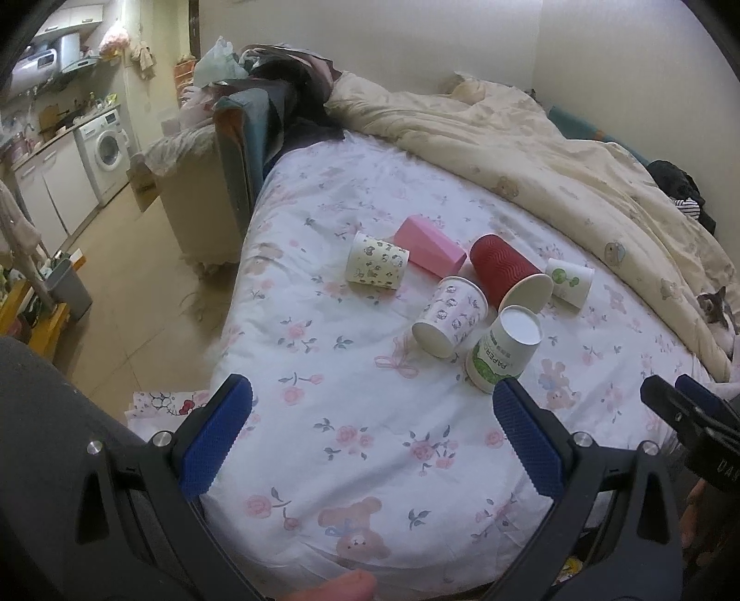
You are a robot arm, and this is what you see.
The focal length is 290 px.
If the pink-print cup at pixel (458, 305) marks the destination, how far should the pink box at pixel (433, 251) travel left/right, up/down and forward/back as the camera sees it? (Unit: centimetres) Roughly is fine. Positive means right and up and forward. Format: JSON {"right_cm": 1, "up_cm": -7, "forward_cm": -9}
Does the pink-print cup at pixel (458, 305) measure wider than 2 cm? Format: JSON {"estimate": true}
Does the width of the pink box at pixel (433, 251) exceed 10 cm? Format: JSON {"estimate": false}
